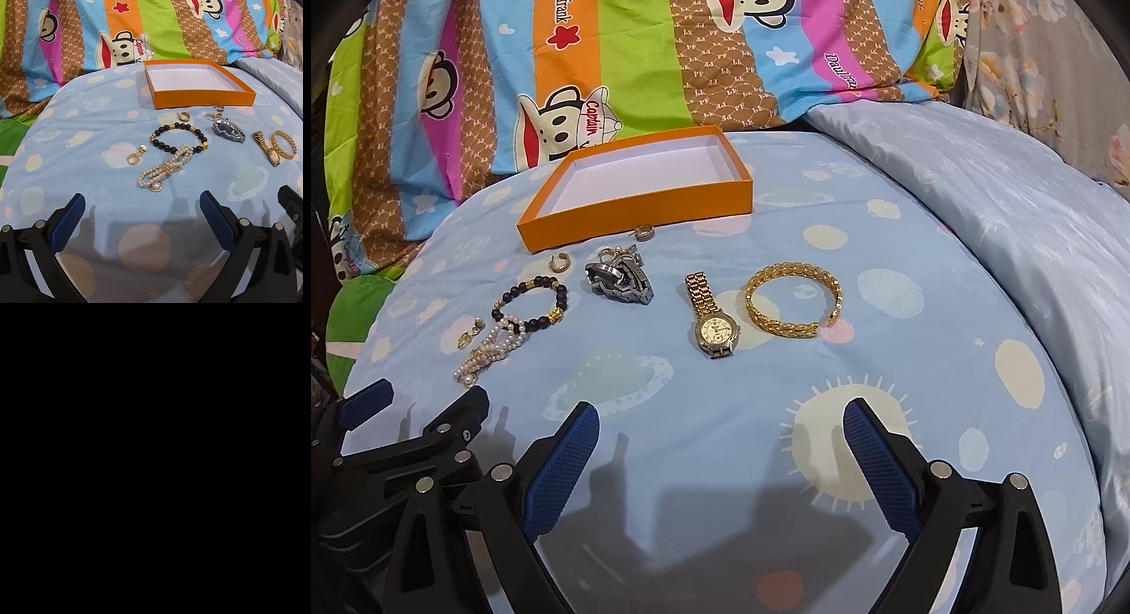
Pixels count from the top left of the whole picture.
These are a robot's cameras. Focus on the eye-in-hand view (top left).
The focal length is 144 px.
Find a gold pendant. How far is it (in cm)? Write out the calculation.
Position in the image: (136, 155)
Endpoints: (128, 163), (146, 147)
Span in the image = sqrt((146 - 128)^2 + (163 - 147)^2) = 24 px
True span ≈ 3.0 cm
Depth = focal length * true span / span in the image = 144 * 3.0 / 24 = 18.0 cm
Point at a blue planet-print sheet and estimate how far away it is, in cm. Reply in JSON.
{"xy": [94, 130], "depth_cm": 21.1}
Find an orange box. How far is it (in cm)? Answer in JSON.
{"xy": [202, 97], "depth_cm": 20.9}
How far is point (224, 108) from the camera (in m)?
0.216
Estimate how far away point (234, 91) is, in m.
0.197
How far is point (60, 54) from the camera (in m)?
0.435
